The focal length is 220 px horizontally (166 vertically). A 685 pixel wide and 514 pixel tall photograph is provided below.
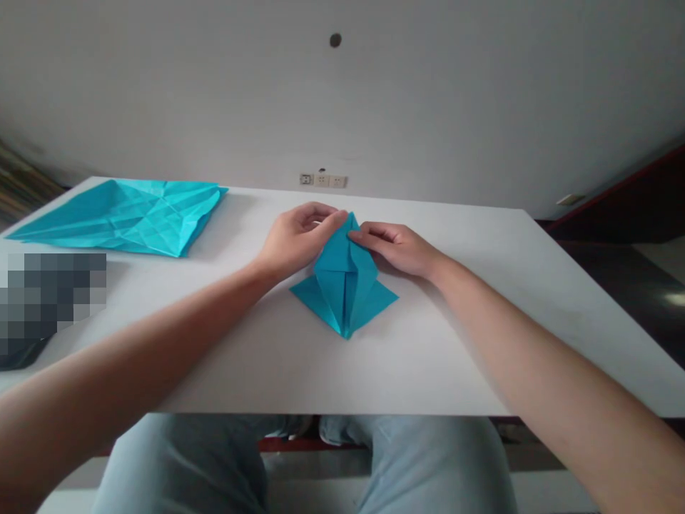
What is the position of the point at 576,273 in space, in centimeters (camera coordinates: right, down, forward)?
(37.5, 3.6, 38.6)

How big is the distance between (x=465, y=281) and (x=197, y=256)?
1.141ft

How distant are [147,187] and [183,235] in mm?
175

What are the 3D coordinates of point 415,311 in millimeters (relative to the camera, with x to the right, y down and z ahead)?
(92, 92, 290)

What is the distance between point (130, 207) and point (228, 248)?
0.201 meters

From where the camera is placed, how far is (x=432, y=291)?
319mm

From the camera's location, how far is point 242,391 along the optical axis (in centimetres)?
21.3

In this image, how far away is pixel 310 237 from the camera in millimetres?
248

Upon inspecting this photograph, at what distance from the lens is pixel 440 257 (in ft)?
0.903

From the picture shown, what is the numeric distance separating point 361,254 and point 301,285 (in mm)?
96

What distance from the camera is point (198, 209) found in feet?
1.133

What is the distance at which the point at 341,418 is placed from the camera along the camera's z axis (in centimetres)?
58.0

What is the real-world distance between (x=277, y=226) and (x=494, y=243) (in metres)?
0.386

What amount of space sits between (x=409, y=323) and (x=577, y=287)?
0.291m

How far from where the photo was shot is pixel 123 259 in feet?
0.885

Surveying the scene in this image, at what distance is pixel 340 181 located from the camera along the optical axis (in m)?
1.216

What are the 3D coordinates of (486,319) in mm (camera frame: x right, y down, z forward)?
(151, 87, 245)

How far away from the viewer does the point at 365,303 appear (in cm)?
27.3
